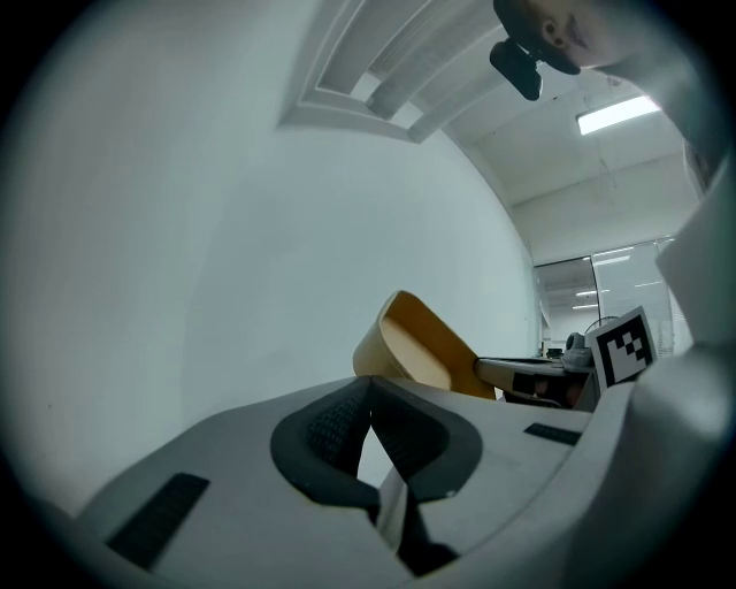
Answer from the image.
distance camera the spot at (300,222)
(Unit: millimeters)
381 millimeters, roughly.
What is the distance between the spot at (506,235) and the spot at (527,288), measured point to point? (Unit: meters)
0.813 meters or so.
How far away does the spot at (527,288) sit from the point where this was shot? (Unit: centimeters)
About 164.9 centimeters from the camera.
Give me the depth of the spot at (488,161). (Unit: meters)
The camera is 1.901 meters from the spot at (488,161).
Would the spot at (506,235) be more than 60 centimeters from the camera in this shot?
Yep
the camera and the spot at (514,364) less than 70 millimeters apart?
Nope
